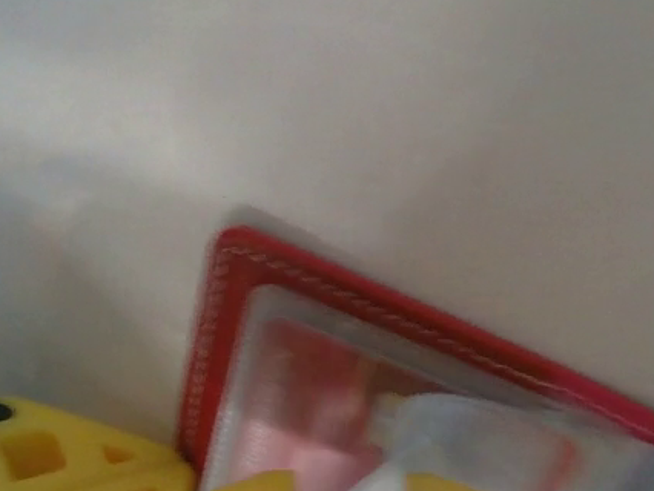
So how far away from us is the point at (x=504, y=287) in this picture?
8.9cm.
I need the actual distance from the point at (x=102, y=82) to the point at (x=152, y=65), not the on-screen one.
1.1cm.
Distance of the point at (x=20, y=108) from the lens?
11.4cm.
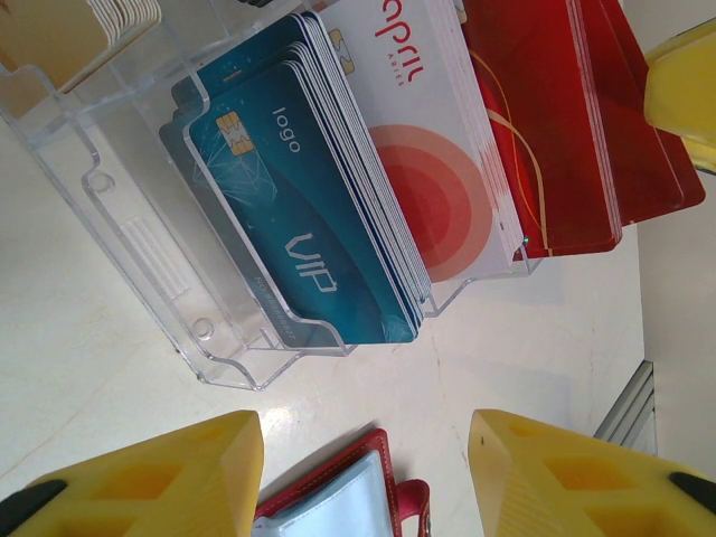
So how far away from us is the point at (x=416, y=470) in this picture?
26.0cm.
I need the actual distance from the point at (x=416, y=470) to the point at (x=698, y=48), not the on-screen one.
23.9cm.
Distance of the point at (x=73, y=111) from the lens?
13.1cm.
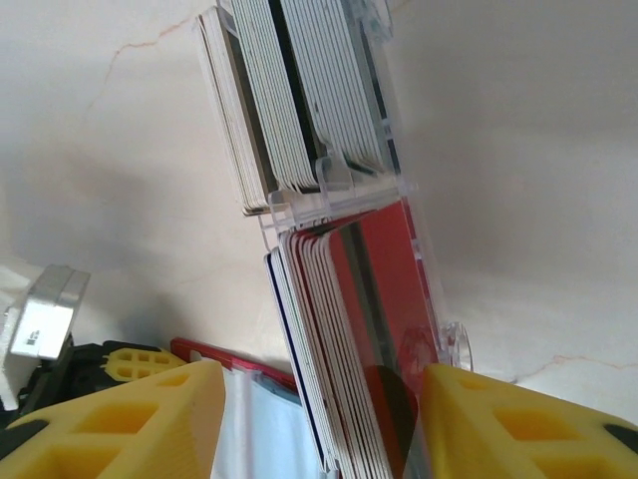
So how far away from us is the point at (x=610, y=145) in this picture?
14.8cm.
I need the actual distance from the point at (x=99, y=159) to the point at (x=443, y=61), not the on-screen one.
25.7cm.
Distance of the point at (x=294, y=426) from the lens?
23.8cm.
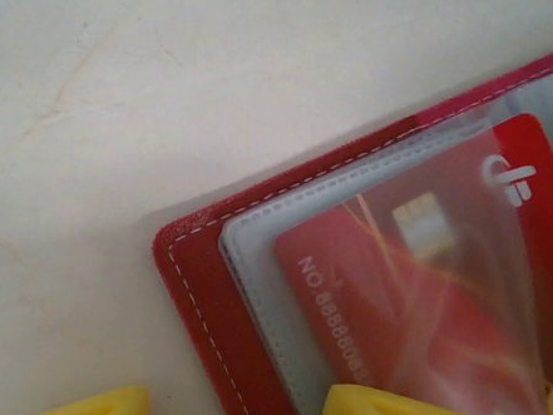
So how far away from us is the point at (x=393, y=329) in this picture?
8.4cm.
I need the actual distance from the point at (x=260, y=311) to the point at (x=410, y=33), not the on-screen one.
6.0cm.
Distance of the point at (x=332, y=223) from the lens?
8.4cm.
